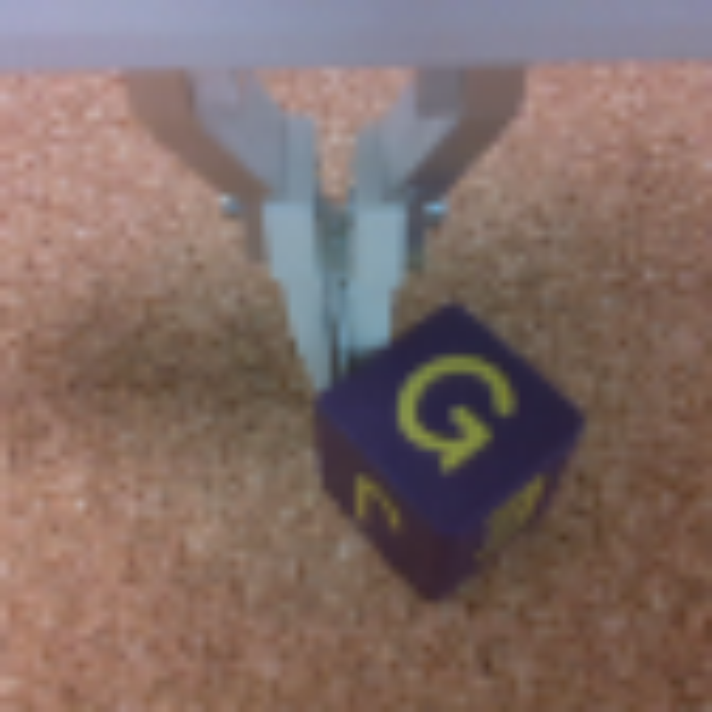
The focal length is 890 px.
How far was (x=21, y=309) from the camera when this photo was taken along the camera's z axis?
20.3 cm

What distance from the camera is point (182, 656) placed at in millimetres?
161

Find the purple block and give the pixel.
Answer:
(436,453)

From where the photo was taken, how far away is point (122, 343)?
0.652ft

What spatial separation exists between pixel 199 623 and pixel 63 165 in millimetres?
126

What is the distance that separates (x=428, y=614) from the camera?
0.17 m

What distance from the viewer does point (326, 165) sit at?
0.23 meters

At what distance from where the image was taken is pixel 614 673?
0.528 feet

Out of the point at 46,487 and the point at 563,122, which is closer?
the point at 46,487

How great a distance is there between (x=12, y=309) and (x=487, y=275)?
4.31 inches

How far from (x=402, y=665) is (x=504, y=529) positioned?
31 millimetres

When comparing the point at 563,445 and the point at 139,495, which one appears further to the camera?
the point at 139,495

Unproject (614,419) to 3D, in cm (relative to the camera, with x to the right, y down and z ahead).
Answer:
(5.3, 1.3, 19.0)

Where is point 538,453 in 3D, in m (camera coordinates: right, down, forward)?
(0.028, 0.016, 0.145)

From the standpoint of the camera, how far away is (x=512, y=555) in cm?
17.3

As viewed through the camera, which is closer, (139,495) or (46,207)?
(139,495)

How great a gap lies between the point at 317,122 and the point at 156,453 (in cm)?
10.4

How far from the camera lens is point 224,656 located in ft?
0.53
